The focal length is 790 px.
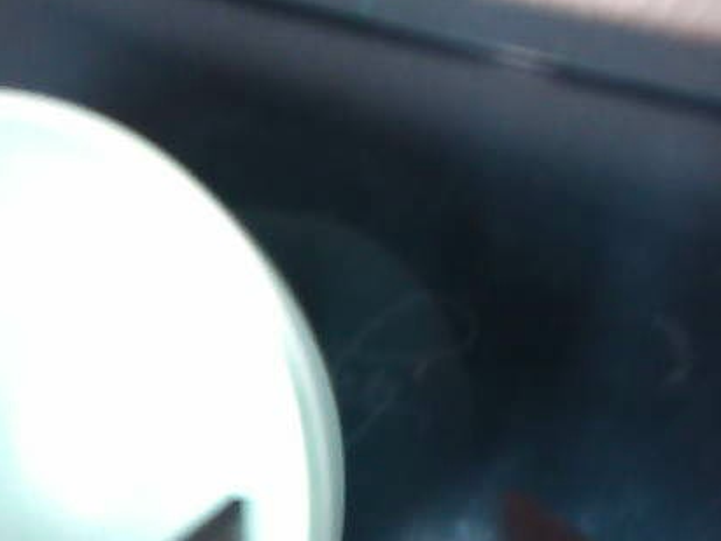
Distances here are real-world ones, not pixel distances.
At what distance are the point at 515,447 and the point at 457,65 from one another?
0.249 feet

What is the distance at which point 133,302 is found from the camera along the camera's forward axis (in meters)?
0.154

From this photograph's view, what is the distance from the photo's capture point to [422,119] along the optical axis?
160 millimetres

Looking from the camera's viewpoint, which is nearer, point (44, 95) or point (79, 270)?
point (79, 270)

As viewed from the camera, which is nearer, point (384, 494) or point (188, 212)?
point (188, 212)

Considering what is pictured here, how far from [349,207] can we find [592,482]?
0.236 feet

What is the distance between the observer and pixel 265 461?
0.136m

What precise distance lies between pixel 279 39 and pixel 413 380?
77 mm

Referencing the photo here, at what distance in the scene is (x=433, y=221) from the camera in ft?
0.519

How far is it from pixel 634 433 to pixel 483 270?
0.136 ft

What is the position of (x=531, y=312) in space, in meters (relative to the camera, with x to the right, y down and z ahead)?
(0.033, 0.008, 0.151)

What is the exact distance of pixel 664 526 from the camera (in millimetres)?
141

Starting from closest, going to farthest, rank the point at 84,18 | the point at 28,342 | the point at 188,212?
the point at 188,212 < the point at 28,342 < the point at 84,18

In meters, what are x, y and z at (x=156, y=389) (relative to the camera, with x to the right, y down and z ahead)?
(-0.041, 0.024, 0.158)

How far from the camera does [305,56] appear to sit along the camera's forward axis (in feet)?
0.553

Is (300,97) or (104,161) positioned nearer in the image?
(104,161)

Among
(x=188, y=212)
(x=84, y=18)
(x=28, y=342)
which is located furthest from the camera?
(x=84, y=18)

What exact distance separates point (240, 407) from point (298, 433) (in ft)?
0.146

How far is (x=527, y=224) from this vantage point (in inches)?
6.02

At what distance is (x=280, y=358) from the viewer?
104 mm

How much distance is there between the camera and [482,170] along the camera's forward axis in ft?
0.513

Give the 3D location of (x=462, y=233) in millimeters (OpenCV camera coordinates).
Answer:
(20, -7, 156)

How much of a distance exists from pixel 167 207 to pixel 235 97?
52 millimetres
